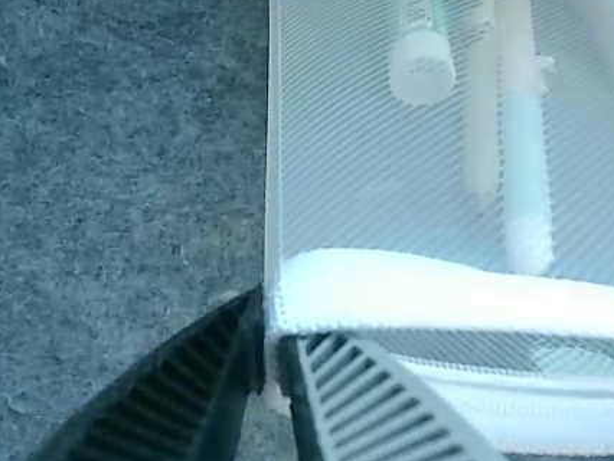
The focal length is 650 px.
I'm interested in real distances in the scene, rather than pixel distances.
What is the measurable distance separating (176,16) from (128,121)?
0.05 metres

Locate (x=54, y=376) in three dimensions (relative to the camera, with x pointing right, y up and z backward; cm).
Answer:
(-9.7, -5.6, -24.8)

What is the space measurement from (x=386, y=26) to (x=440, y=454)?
18.7cm

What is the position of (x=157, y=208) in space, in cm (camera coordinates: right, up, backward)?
(-5.9, 0.9, -25.4)

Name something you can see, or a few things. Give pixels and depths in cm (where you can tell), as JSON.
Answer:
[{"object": "pouch", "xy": [345, 186]}, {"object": "pale pen", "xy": [521, 143], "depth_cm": 21.9}, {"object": "white tube", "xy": [417, 12], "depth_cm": 23.5}]

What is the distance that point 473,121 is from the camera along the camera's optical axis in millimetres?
224

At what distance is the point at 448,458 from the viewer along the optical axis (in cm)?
8.5

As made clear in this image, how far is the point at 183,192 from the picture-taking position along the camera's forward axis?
25.5 centimetres

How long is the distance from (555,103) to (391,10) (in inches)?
2.67

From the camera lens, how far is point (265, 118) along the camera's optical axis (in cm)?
25.9

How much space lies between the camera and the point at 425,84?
227 mm

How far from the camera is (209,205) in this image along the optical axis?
0.25 meters

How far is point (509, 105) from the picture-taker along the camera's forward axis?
0.23 meters

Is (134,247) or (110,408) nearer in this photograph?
(110,408)

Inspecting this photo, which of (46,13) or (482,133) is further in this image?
(46,13)

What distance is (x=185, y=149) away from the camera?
25.7 centimetres

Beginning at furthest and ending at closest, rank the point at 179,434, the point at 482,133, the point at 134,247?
the point at 134,247, the point at 482,133, the point at 179,434

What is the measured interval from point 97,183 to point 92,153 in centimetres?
1.2
